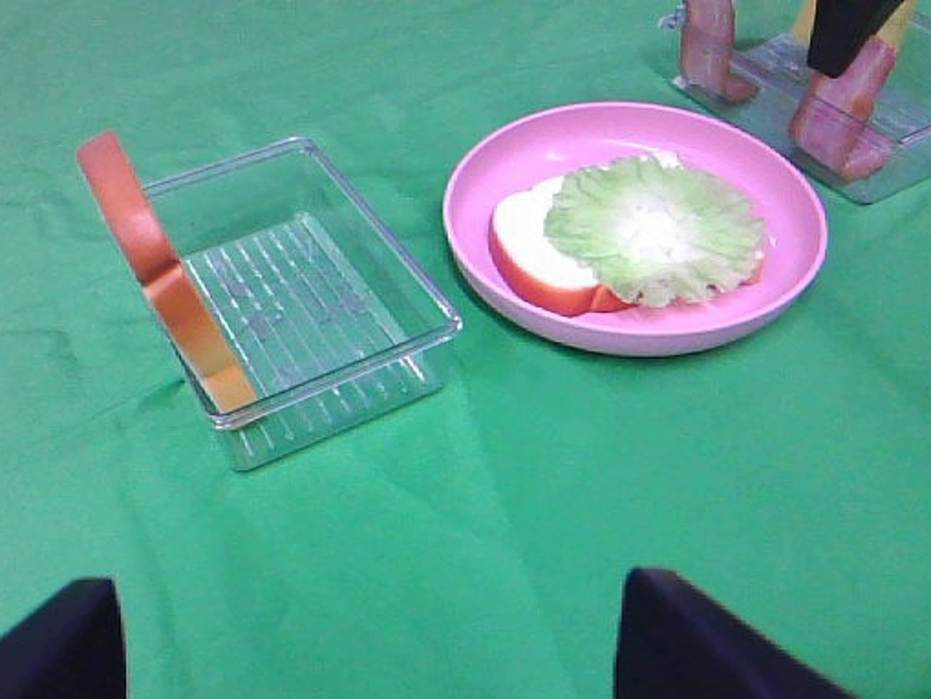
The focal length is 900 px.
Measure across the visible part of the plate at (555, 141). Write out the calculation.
Actual size ≈ 20.7 cm
Opposite edges: (445, 229), (825, 229)
Size in pixels = 825 - 445 = 380 px
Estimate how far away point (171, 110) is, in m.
0.670
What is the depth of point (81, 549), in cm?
42.0
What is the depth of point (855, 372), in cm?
46.7
